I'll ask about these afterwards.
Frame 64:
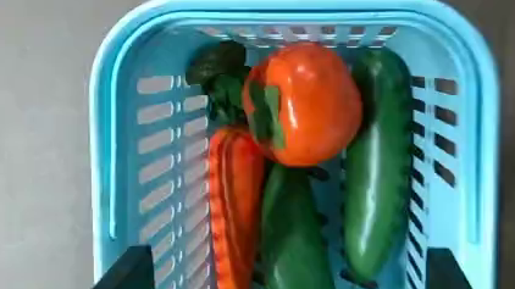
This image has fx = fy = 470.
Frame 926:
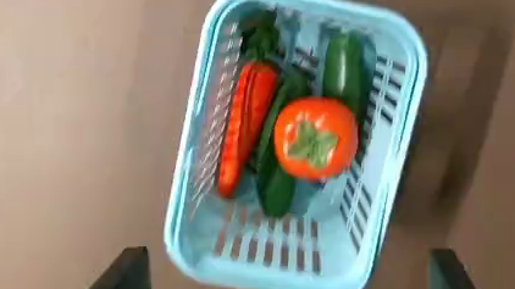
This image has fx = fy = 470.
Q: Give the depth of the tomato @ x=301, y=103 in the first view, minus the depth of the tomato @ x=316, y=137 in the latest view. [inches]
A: -7.4 inches
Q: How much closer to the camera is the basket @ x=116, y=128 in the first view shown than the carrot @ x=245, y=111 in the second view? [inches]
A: 11.4 inches
